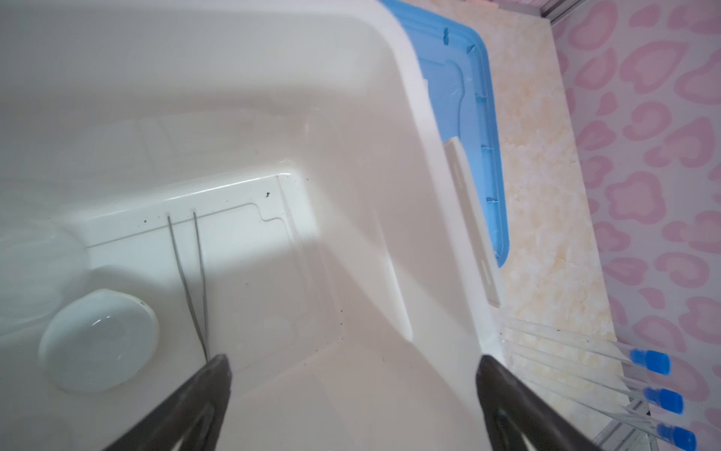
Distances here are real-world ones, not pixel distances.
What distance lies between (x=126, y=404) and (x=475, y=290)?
27.2cm

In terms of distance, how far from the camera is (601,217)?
0.512 meters

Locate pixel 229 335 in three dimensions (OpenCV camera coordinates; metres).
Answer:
(-0.111, 0.094, 0.230)

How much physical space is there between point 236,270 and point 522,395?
227mm

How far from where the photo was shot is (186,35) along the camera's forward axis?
0.309 ft

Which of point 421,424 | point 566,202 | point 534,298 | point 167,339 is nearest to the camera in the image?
point 421,424

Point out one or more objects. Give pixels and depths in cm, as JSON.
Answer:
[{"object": "small round white dish", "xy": [100, 339], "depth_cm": 18.9}]

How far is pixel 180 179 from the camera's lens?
8.17 inches

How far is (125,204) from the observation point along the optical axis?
207 millimetres

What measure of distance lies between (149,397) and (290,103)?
24.4 centimetres

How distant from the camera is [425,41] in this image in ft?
1.152

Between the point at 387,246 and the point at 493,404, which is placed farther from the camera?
the point at 387,246

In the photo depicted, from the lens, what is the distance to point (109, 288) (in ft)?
0.661

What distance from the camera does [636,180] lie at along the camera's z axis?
1.512 feet

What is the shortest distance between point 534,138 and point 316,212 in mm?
410

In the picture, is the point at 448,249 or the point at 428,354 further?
the point at 428,354

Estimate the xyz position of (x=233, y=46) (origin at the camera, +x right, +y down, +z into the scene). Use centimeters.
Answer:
(-4.9, -7.0, 10.6)

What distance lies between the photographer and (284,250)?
0.255m
